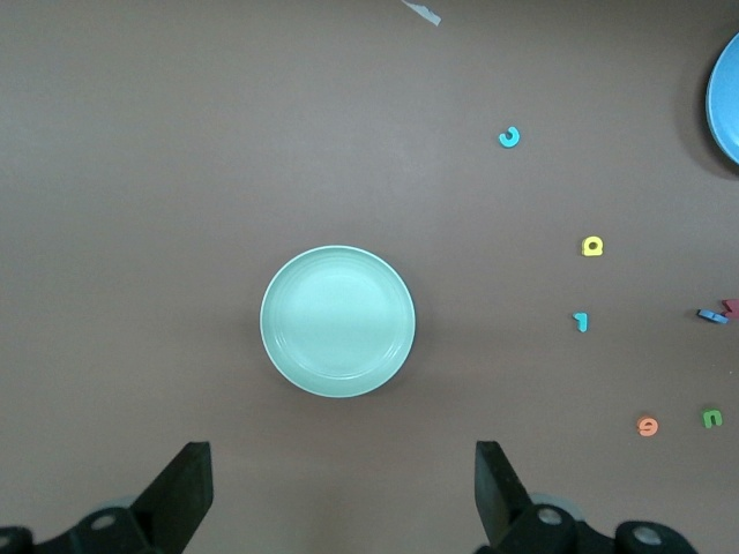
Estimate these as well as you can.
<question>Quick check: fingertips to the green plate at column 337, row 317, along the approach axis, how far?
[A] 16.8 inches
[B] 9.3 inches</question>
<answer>[A]</answer>
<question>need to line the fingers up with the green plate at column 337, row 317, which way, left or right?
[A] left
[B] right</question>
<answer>[A]</answer>
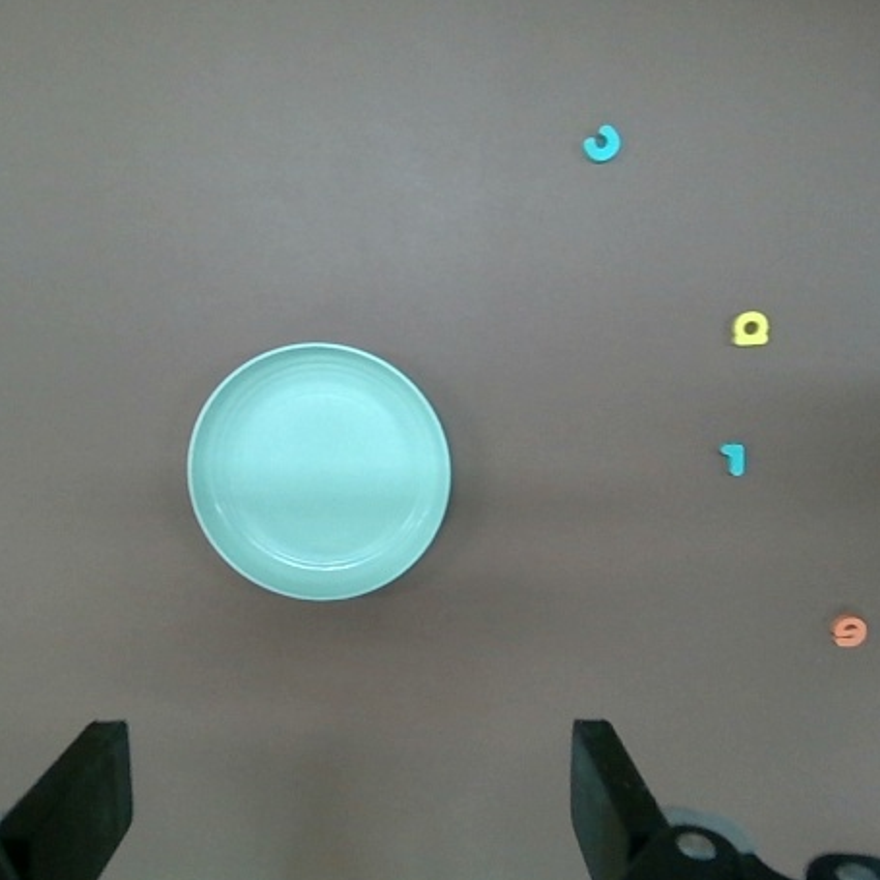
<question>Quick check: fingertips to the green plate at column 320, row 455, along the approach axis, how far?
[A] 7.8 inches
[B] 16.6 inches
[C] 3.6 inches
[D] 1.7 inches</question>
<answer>[B]</answer>
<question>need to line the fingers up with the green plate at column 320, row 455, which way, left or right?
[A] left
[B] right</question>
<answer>[A]</answer>
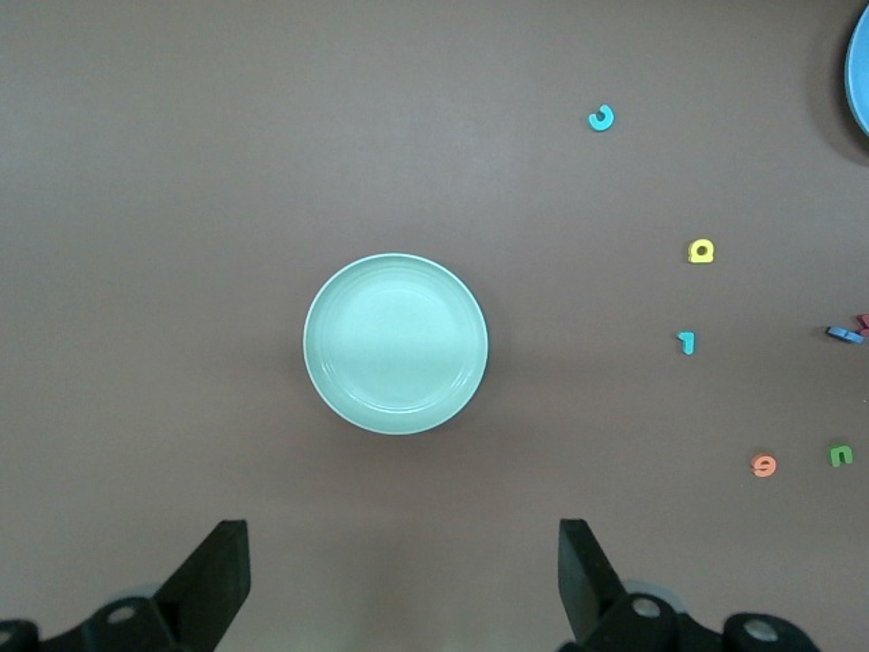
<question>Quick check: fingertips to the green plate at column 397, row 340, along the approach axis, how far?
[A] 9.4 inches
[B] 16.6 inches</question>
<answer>[B]</answer>
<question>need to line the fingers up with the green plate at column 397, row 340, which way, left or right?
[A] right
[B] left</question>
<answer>[B]</answer>
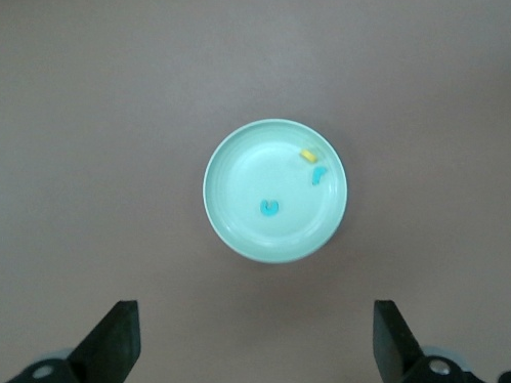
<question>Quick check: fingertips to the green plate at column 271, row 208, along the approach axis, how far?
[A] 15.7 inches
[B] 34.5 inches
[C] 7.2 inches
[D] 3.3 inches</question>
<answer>[A]</answer>
